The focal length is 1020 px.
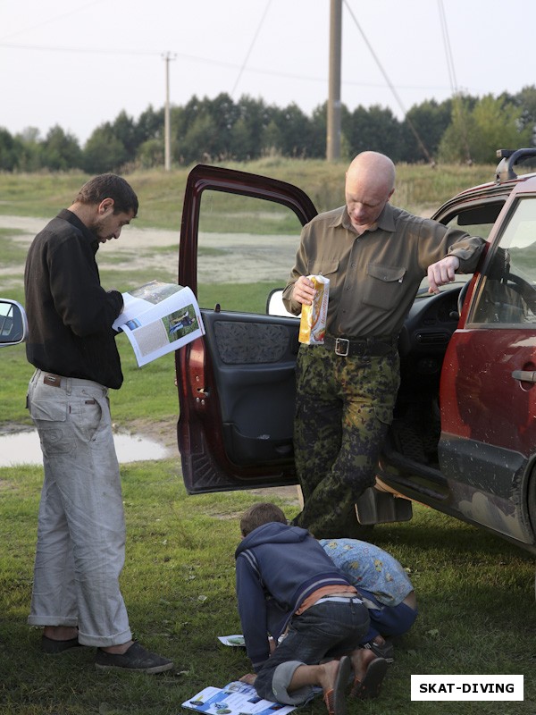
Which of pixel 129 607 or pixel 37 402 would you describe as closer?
pixel 37 402

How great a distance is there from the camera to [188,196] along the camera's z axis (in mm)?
4891

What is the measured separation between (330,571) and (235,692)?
1.86ft

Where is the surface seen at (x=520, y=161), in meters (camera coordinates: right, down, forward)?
(1.17, -0.91, 4.74)

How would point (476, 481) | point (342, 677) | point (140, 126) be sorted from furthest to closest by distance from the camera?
point (140, 126) → point (476, 481) → point (342, 677)

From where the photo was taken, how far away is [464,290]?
16.5 ft

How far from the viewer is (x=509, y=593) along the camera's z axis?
490cm

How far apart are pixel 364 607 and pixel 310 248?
186cm

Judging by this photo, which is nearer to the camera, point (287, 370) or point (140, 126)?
point (287, 370)

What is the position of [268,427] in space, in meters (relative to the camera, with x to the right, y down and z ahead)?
(0.00, 0.35, 5.07)

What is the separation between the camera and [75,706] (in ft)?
12.1

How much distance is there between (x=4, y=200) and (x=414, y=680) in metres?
29.0

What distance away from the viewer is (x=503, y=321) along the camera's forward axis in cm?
421

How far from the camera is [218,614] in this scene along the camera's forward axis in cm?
463

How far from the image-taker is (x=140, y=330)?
3.87 m

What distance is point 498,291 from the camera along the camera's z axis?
4.30m

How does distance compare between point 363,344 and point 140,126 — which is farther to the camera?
point 140,126

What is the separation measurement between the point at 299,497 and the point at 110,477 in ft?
6.00

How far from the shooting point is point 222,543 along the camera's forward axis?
5723 mm

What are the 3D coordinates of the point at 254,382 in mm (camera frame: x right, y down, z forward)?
(-68, 121, 5016)

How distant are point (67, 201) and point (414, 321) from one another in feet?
86.6

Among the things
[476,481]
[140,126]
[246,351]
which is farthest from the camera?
[140,126]

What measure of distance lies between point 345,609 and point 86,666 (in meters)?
1.11
